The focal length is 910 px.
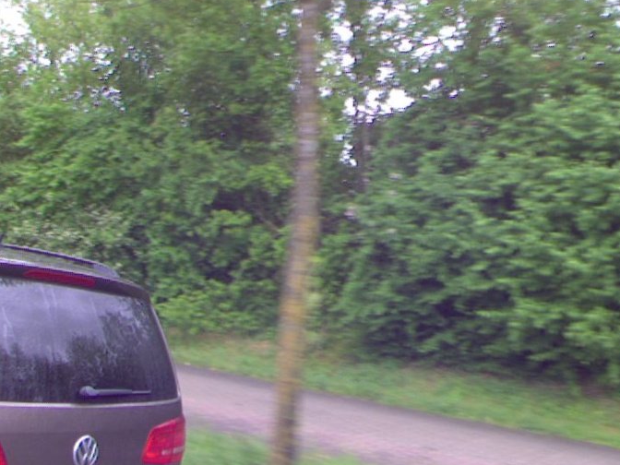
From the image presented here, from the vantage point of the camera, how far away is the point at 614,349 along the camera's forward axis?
11622 mm

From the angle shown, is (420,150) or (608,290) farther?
(420,150)

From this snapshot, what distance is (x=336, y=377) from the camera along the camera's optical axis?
13.1 meters

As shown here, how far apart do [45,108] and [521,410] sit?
11.2 m

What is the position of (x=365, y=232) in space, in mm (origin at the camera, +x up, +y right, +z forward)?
(-3, 855, 14015)

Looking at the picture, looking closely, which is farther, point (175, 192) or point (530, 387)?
point (175, 192)

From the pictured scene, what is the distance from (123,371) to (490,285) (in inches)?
361

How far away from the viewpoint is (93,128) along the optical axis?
17971mm

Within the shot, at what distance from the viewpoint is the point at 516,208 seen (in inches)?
539

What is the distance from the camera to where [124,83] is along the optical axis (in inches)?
747

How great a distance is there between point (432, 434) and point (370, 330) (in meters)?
4.25

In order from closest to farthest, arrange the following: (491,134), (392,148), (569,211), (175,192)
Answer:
(569,211)
(491,134)
(175,192)
(392,148)

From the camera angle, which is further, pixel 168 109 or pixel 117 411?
pixel 168 109

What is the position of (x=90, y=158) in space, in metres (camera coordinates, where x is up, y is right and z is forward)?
(1.30, -4.08, 17.17)

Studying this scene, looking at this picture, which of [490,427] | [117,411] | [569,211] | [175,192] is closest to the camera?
[117,411]

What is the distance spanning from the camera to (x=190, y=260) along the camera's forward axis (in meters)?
16.6

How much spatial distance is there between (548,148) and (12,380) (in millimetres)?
10988

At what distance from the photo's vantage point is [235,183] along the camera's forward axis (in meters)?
16.2

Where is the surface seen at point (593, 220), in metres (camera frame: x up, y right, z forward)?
(0.14, 3.62, 11.59)

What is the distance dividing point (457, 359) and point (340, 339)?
7.36 feet

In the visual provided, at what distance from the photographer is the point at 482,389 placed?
1280 cm

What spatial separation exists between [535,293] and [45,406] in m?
9.84

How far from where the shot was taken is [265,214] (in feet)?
54.3
